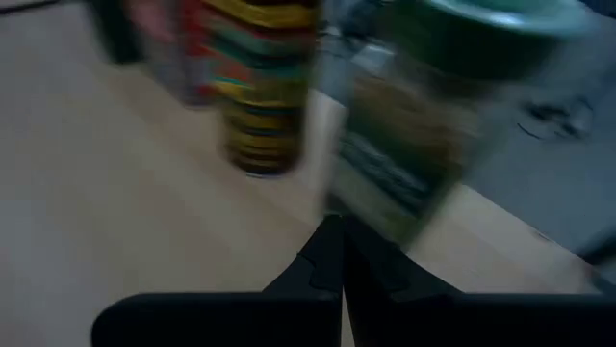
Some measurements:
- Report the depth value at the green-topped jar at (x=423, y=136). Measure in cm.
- About 7.7 centimetres.
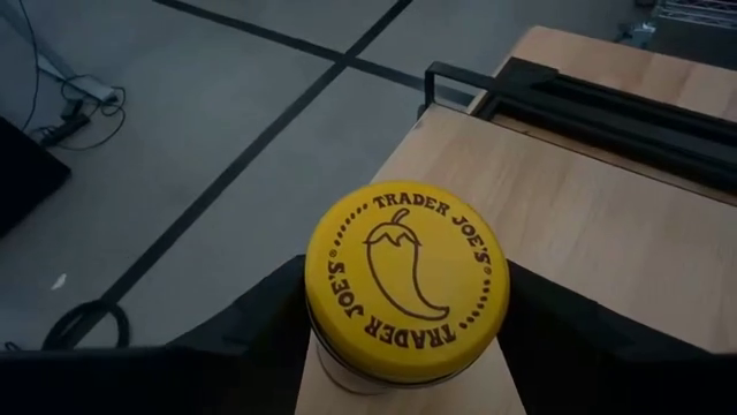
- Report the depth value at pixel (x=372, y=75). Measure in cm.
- About 169.3 centimetres.
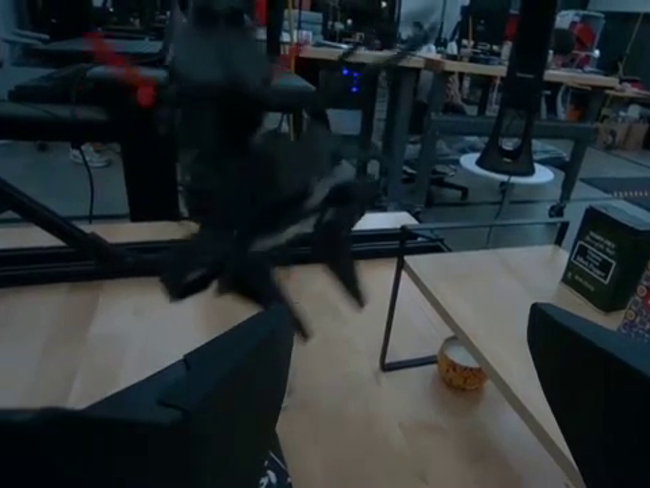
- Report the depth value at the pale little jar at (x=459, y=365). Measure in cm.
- About 46.5 centimetres.
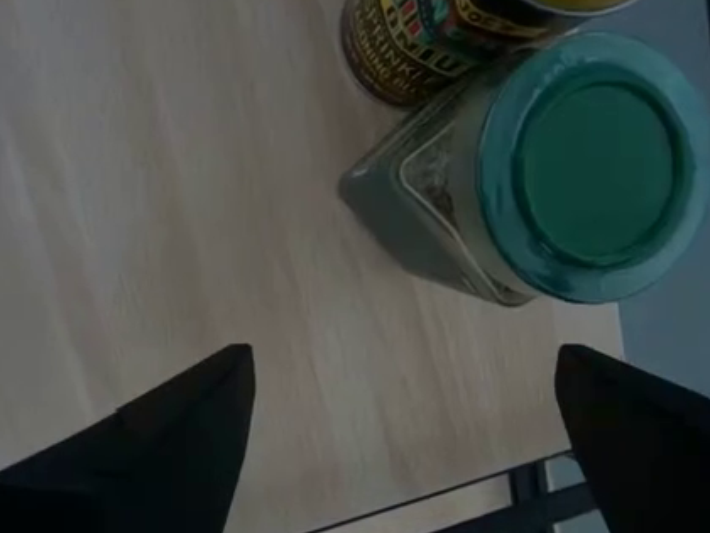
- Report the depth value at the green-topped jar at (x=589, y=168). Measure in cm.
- About 8.8 centimetres.
